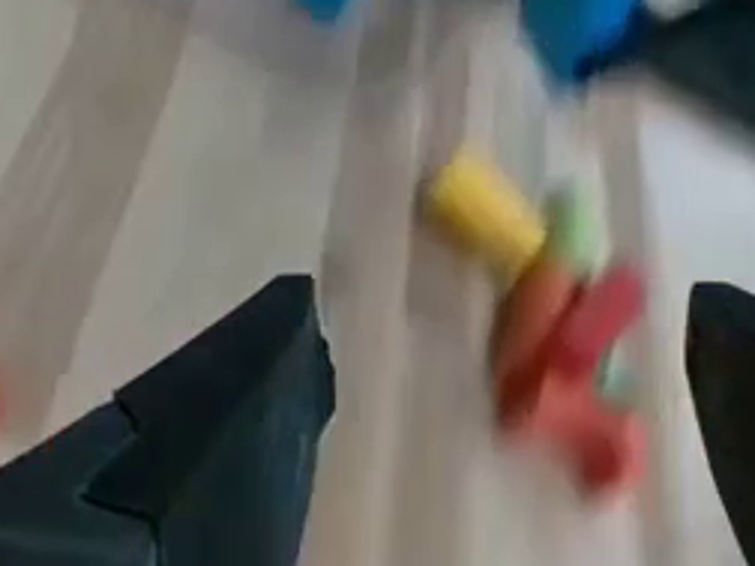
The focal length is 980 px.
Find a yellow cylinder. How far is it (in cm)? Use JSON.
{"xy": [483, 211], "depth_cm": 48.3}
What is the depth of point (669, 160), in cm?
66.8
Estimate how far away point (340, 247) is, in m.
0.45
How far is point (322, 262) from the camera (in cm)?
43.4
